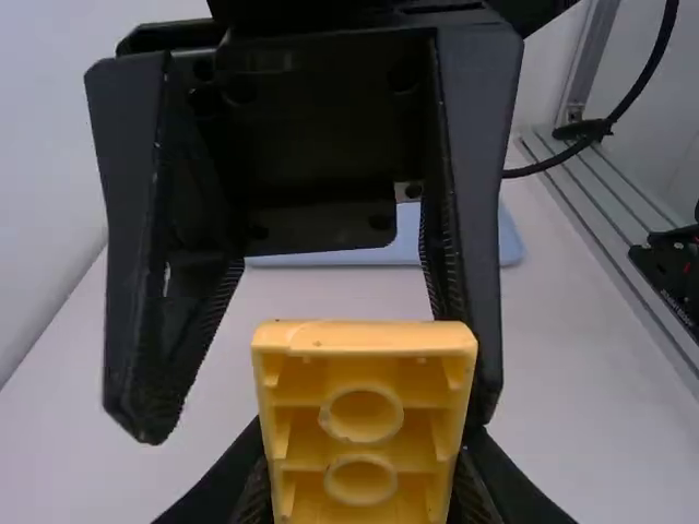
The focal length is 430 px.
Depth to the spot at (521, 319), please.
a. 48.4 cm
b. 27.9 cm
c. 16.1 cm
a.
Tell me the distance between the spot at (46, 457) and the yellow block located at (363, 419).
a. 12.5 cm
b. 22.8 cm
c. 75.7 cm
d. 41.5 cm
d.
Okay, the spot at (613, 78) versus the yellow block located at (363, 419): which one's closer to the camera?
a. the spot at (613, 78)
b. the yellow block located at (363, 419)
b.
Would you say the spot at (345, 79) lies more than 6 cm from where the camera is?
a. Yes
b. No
a.
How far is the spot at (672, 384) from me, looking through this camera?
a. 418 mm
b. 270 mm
a.
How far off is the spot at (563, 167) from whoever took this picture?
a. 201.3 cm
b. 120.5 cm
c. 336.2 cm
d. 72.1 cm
d.
